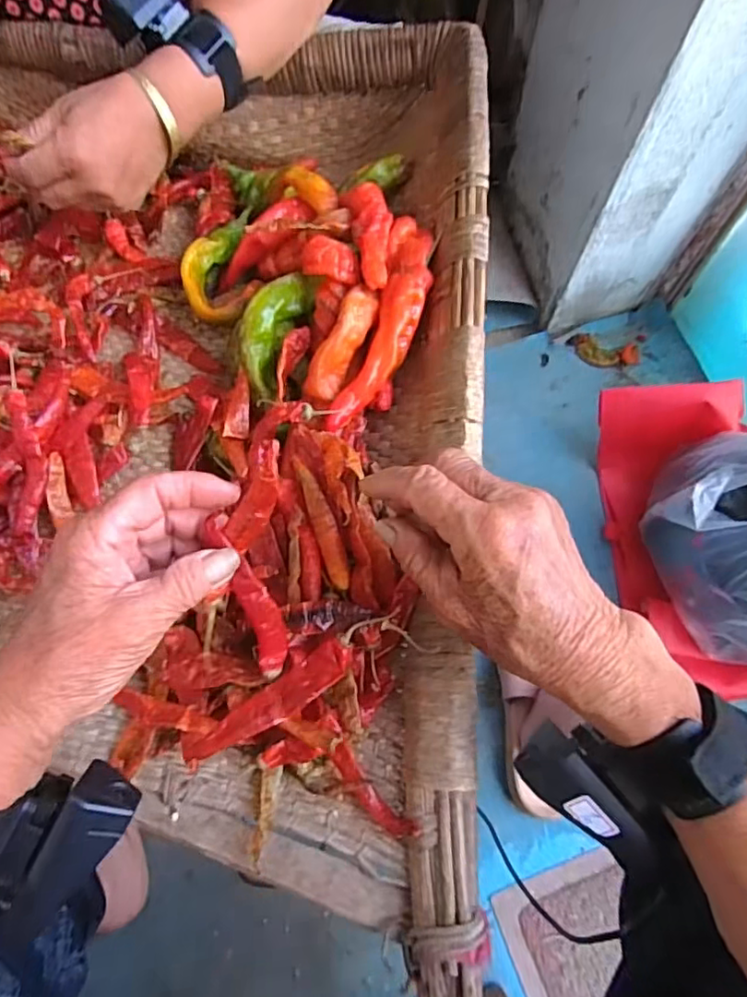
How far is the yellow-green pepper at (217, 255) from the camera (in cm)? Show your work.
Edges: (220, 226), (228, 324)
Physical span ≈ 8.1 cm
Span in the image = sqrt((228 - 220)^2 + (324 - 226)^2) = 98 px
Focal length ≈ 580 px
Distance = focal length * physical span / span in the image = 580 * 8.1 / 98 = 47.9 cm
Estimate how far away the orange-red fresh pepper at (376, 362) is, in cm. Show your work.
Edges: (415, 271), (340, 429)
Physical span ≈ 11.9 cm
Span in the image = sqrt((415 - 340)^2 + (429 - 271)^2) = 175 px
Distance = focal length * physical span / span in the image = 580 * 11.9 / 175 = 39.4 cm
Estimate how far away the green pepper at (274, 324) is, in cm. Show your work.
Edges: (307, 277), (254, 398)
Physical span ≈ 9.5 cm
Span in the image = sqrt((307 - 254)^2 + (398 - 277)^2) = 132 px
Distance = focal length * physical span / span in the image = 580 * 9.5 / 132 = 41.7 cm
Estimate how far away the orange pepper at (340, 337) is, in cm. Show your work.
Edges: (367, 289), (312, 403)
Physical span ≈ 8.5 cm
Span in the image = sqrt((367 - 312)^2 + (403 - 289)^2) = 127 px
Distance = focal length * physical span / span in the image = 580 * 8.5 / 127 = 38.8 cm
